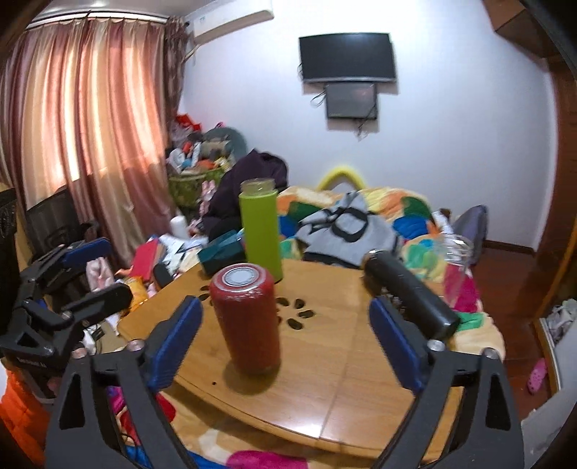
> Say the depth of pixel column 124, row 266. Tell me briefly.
1.51 metres, roughly.
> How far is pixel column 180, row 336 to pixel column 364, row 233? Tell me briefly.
Straight line: 0.60 metres.
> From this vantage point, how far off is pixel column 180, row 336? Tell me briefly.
Around 0.08 metres.
